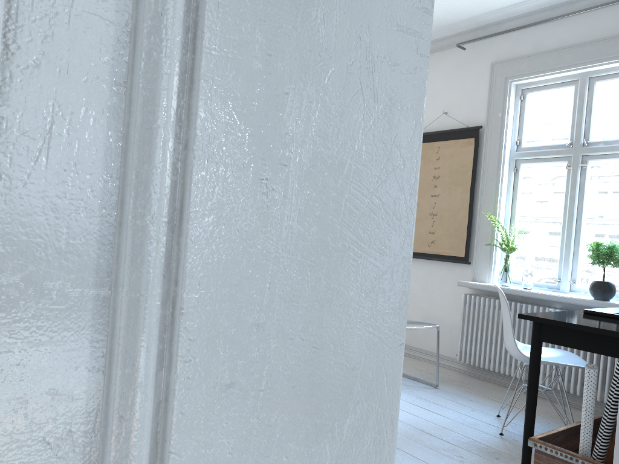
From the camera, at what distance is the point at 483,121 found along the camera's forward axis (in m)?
4.40

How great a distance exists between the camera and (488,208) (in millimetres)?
4299

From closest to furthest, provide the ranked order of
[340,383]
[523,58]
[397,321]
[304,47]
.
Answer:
[304,47], [340,383], [397,321], [523,58]

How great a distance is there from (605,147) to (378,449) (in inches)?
160

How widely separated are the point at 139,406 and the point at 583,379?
156 inches

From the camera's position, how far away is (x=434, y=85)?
482 cm

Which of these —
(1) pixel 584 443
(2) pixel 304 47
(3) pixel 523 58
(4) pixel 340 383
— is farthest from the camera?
(3) pixel 523 58

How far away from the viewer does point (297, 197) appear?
8.6 inches

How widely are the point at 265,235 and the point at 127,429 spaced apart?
8 cm

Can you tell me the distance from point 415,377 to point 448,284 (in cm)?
95

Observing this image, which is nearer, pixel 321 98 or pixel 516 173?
pixel 321 98

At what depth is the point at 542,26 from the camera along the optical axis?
404cm

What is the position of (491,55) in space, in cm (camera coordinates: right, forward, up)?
(148, 438, 152)

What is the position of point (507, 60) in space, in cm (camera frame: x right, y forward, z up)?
(156, 423, 143)

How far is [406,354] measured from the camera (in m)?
4.84

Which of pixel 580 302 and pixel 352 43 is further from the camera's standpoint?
pixel 580 302

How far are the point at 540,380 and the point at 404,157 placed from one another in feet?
13.0

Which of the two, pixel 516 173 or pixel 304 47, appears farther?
pixel 516 173

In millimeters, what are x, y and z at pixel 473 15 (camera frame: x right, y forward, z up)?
(1270, 4149, 1754)

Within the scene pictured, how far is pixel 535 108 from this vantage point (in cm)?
418

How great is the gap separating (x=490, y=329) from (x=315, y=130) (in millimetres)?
4159

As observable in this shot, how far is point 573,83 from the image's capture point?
12.9ft

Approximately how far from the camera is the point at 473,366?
432 cm
